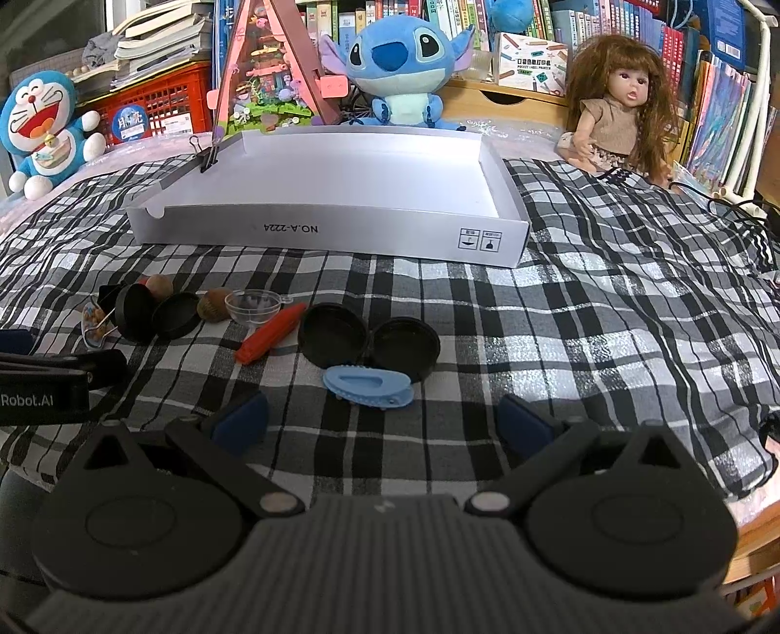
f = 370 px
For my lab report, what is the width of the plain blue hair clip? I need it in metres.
0.017 m
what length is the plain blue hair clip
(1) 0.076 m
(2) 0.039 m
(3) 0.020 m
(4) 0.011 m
2
